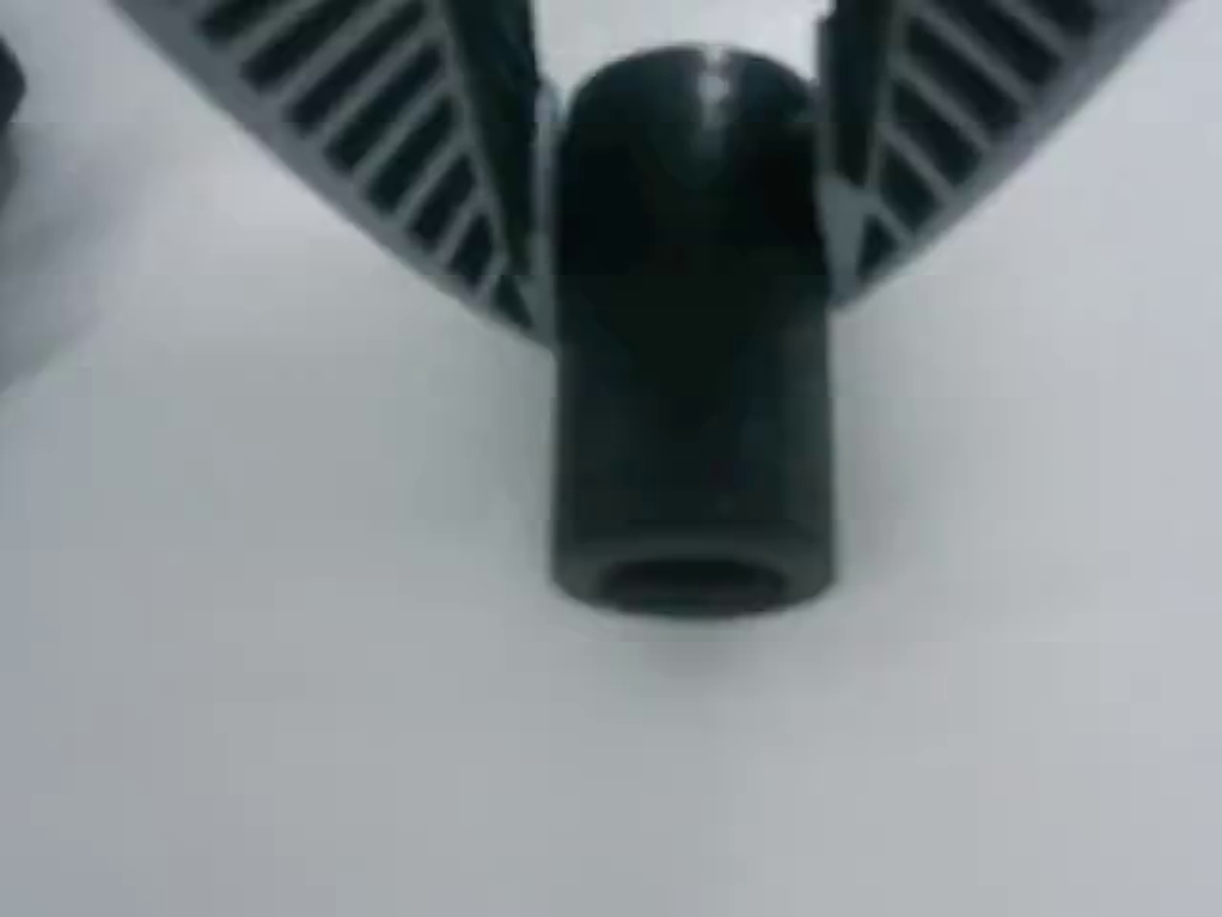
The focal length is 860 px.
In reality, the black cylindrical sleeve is 2.8 centimetres wide.
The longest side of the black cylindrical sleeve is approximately 6.1 centimetres.
